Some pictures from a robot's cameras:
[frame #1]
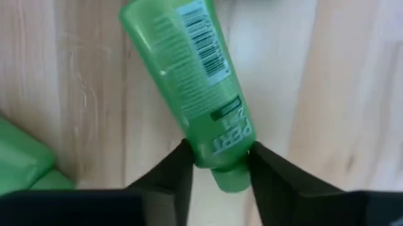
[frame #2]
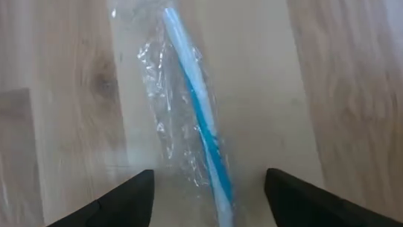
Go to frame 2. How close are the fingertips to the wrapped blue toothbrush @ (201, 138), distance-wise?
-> 18 mm
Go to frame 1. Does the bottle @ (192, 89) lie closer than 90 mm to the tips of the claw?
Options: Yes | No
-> Yes
